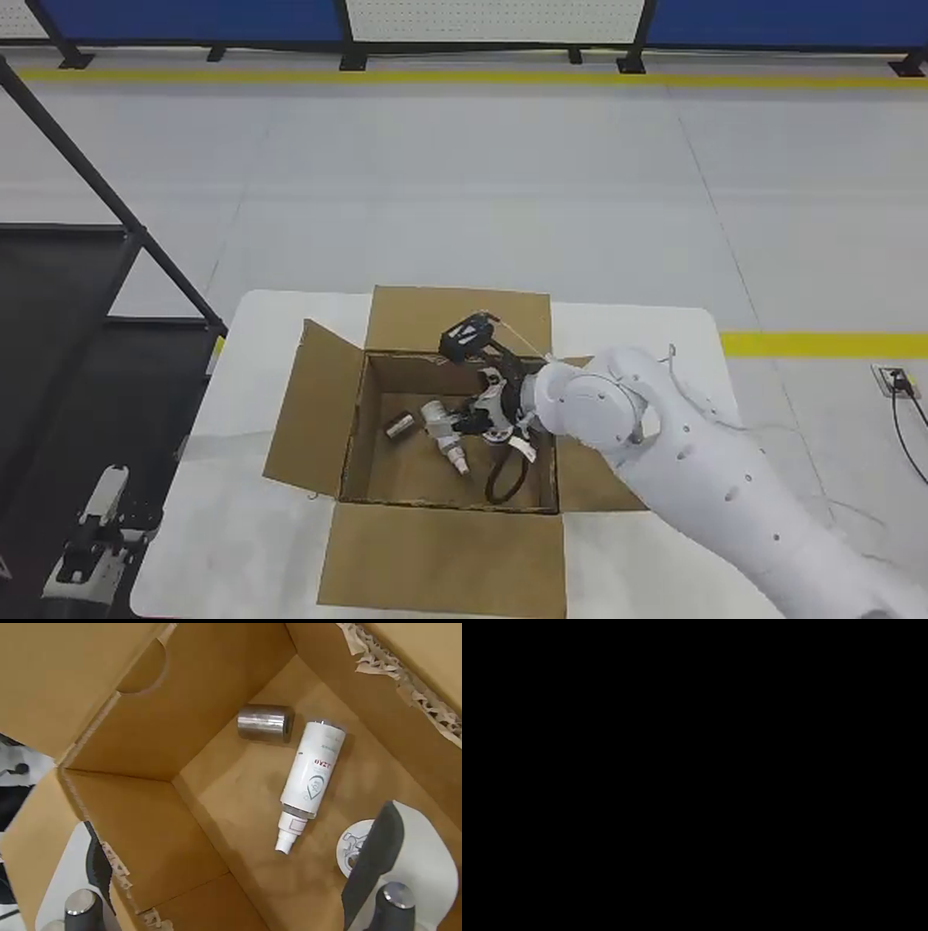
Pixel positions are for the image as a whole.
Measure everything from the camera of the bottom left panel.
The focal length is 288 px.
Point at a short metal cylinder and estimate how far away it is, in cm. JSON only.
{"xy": [264, 724], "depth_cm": 30.0}
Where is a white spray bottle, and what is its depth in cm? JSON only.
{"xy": [310, 774], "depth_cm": 26.9}
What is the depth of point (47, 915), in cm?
8.4
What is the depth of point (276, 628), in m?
0.264
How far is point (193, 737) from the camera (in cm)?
33.2
